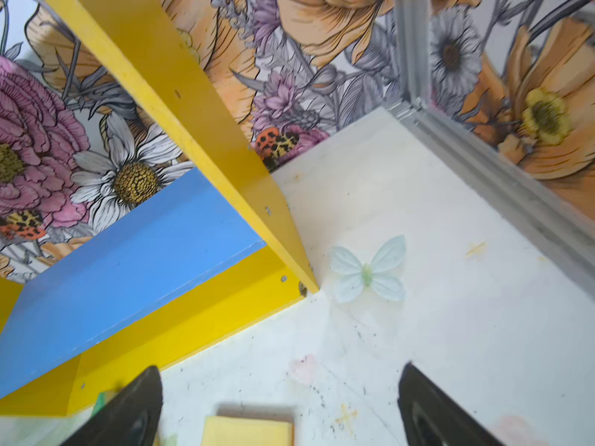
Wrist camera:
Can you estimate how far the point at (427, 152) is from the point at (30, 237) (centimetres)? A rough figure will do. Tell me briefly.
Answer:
81 cm
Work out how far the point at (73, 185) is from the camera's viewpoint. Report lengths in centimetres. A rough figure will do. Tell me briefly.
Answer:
The point at (73, 185) sits about 46 cm away.
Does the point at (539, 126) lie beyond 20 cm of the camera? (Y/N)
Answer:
Y
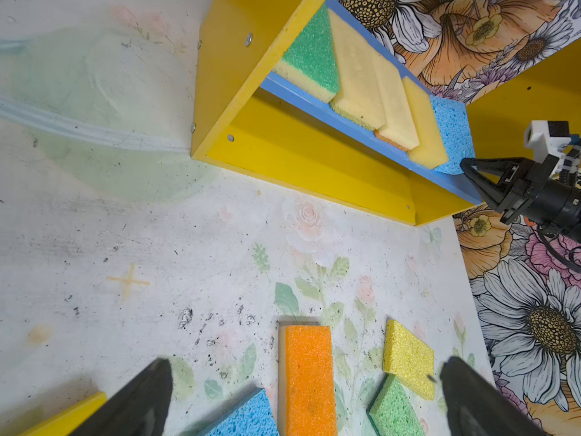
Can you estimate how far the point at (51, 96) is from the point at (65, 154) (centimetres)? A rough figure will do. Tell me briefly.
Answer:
5 cm
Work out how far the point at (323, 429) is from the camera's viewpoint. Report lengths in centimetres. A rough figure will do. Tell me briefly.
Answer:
The point at (323, 429) sits about 30 cm away.
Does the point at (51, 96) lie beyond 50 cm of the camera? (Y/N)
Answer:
N
